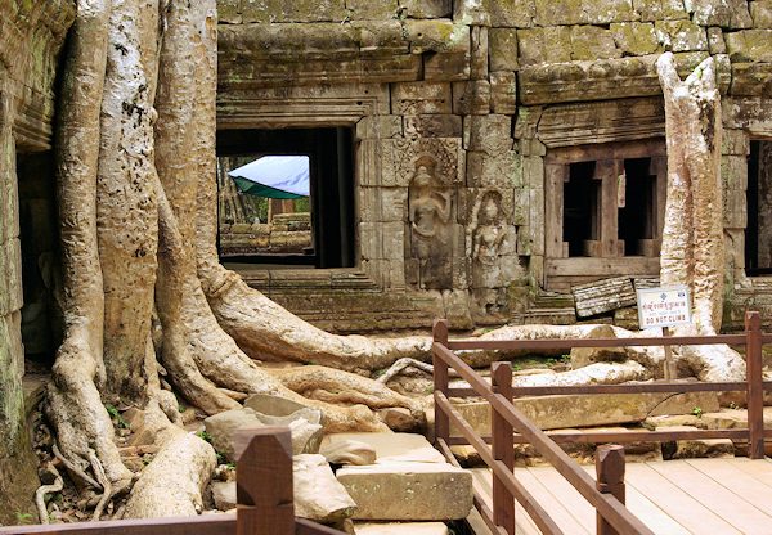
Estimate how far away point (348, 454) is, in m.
4.955
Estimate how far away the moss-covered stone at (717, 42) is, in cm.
864.8
